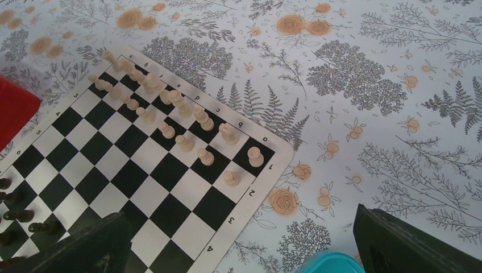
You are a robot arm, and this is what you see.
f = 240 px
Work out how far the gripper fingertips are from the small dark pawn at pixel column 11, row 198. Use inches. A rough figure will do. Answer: The fingertips are 15 in from the small dark pawn at pixel column 11, row 198.
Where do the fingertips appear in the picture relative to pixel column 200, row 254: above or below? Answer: In the picture, the fingertips are above pixel column 200, row 254.
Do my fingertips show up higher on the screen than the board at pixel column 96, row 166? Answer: No.
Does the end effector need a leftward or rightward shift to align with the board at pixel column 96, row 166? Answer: Going by the photo, left.
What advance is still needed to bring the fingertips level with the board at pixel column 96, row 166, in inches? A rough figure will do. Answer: Approx. 8 in.
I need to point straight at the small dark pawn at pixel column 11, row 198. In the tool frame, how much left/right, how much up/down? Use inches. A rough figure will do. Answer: To line the gripper up with the small dark pawn at pixel column 11, row 198 in its own frame, it should move 12 in to the left and 5 in down.
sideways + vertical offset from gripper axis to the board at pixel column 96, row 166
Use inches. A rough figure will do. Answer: Aligning the claw with the board at pixel column 96, row 166 in the end effector's frame takes 8 in to the left and 4 in down.
